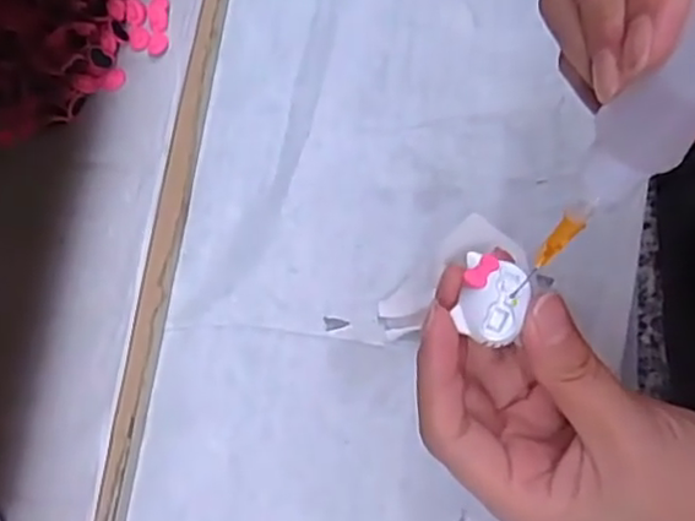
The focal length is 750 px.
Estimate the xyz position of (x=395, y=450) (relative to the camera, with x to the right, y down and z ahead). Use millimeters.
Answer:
(19, 74, 302)

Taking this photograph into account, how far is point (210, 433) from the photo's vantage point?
31.1 cm

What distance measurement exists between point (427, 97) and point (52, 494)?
230 mm

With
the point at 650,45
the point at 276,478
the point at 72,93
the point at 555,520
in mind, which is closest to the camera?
the point at 650,45

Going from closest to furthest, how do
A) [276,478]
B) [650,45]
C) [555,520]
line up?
[650,45] < [555,520] < [276,478]

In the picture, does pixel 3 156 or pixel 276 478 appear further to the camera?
pixel 3 156

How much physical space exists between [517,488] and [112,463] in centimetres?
16.0

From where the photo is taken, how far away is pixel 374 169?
1.091 feet

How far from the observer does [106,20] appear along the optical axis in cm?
33.9

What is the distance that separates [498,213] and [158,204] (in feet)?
0.480

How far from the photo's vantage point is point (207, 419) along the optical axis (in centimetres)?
31.2

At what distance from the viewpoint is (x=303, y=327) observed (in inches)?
12.54

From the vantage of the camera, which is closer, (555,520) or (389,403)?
(555,520)

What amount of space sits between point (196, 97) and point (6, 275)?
0.114m

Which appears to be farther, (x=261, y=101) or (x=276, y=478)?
(x=261, y=101)

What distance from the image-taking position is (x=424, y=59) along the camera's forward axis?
0.348 metres

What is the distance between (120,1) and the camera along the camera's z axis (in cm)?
34.1

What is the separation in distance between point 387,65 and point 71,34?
0.147 m

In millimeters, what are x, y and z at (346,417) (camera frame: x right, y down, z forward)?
(-1, 62, 307)

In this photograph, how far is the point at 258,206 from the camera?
1.104ft

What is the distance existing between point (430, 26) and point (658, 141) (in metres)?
0.197

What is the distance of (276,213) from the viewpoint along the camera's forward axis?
333mm

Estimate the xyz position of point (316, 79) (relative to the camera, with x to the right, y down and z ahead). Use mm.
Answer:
(-15, -86, 349)
